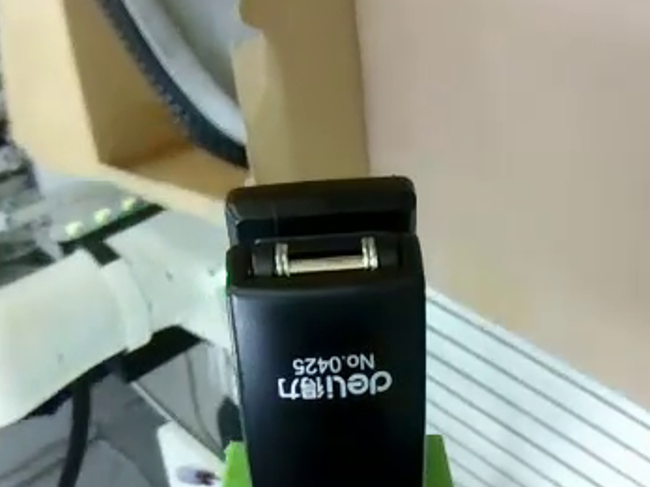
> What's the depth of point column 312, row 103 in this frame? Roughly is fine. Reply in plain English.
Close to 14 inches.
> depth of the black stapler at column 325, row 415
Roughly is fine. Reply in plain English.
Roughly 4 inches.
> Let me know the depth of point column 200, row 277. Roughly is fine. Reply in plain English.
Around 27 inches.
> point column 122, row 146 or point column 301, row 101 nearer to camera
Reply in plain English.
Point column 301, row 101 is nearer.
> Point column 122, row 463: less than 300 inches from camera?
Yes
